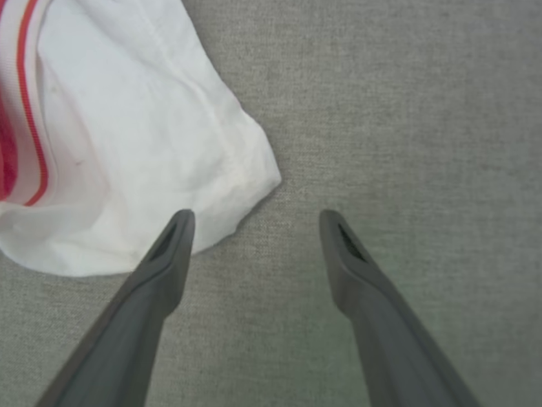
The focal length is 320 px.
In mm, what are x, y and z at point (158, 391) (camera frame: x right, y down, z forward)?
(-47, 78, 128)

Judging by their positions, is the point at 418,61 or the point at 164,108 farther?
the point at 418,61

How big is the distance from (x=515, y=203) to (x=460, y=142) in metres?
0.032

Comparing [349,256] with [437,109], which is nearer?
[349,256]

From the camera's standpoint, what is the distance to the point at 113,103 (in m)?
0.114

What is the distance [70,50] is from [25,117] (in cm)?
3.2

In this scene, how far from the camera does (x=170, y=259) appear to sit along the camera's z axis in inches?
3.20

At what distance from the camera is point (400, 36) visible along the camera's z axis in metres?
0.138

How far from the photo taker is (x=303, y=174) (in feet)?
0.429

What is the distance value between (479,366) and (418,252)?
0.161 ft

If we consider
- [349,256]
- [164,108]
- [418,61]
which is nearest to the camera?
[349,256]

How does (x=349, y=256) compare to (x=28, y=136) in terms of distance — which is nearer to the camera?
(x=349, y=256)

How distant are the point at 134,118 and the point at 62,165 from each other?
0.038m

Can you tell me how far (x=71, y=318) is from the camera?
132 mm

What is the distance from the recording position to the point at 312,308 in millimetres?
127

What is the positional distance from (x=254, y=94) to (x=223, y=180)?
0.145ft

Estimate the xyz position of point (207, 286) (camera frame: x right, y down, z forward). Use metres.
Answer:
(-0.026, 0.034, 0.129)

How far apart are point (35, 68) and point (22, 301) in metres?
0.101

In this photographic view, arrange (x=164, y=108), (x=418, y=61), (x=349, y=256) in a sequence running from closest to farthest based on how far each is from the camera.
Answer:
(x=349, y=256) < (x=164, y=108) < (x=418, y=61)

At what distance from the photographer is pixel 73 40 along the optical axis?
115 mm

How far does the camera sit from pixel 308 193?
0.426 feet

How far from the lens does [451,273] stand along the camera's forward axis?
125mm

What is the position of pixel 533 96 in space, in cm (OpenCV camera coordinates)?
(10.9, -4.4, 13.2)
